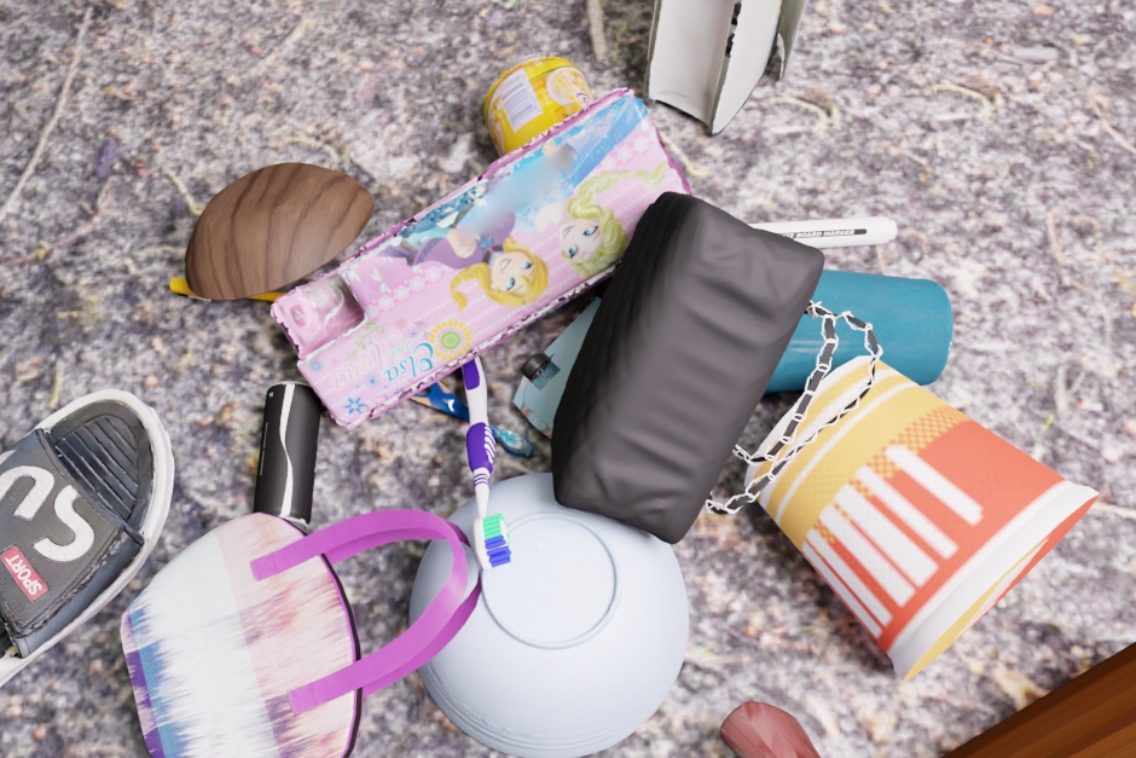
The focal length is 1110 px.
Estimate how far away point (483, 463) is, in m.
0.570
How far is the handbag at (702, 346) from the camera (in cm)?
54.4
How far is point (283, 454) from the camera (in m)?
0.599
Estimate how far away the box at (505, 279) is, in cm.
59.2
